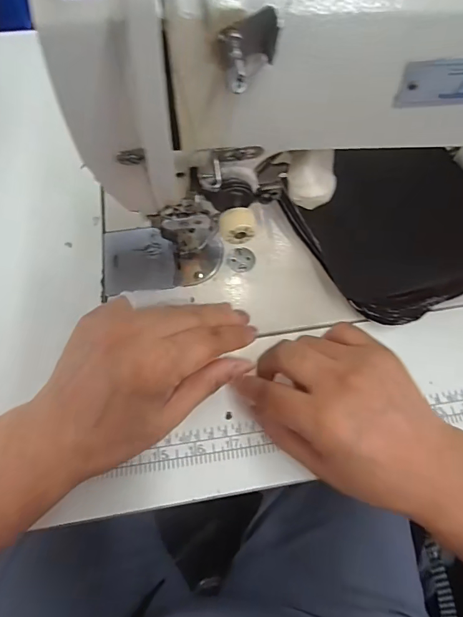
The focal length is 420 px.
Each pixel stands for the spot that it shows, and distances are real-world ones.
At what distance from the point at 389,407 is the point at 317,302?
0.402ft

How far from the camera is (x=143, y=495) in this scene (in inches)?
11.19

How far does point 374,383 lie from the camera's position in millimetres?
243

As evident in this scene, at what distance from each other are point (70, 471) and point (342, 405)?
14.7 centimetres

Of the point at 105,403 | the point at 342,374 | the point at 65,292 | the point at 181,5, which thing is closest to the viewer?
the point at 181,5

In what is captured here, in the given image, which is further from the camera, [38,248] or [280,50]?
[38,248]

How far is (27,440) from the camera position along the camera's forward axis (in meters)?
0.220

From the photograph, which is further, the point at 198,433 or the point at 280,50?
the point at 198,433

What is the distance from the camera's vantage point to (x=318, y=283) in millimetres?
348

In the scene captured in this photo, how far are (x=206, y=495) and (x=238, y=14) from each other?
268mm

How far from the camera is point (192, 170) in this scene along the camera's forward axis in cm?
22.4

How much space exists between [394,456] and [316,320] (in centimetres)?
12.8

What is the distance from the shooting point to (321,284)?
347mm

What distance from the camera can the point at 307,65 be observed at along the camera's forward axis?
0.170 meters

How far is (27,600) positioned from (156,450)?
0.268 meters

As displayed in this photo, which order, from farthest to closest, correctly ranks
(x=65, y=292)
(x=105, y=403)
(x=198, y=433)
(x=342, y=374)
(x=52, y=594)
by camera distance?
(x=52, y=594) → (x=65, y=292) → (x=198, y=433) → (x=342, y=374) → (x=105, y=403)

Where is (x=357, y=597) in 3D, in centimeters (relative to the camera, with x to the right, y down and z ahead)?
(12.1, 27.5, 40.6)

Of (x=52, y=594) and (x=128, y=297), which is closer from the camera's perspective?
(x=128, y=297)

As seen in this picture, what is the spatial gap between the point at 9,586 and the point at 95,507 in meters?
0.257

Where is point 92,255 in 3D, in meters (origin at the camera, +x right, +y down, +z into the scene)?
(-0.120, -0.046, 0.358)

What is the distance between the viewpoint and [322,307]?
0.340m

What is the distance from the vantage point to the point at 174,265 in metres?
0.356

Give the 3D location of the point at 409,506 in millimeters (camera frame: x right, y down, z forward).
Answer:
(99, 110, 235)
